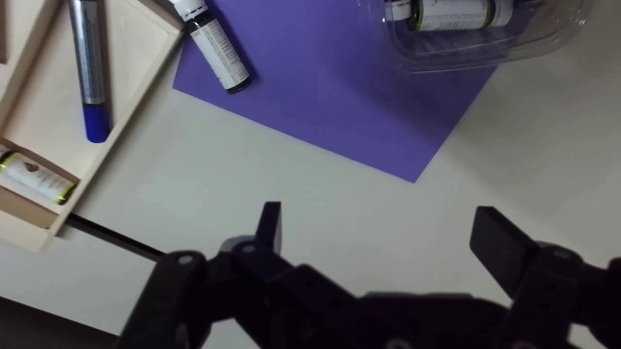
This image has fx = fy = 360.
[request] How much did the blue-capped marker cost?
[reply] The photo can't show what the marker cost.
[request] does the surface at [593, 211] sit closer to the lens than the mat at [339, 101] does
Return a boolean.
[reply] false
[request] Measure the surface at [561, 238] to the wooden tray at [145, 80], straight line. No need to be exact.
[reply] 49 cm
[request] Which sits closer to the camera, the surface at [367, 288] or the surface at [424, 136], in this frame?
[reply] the surface at [424, 136]
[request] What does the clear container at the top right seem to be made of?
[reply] Plastic
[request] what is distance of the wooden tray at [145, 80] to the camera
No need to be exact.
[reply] 30 cm
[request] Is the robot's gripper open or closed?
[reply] Open
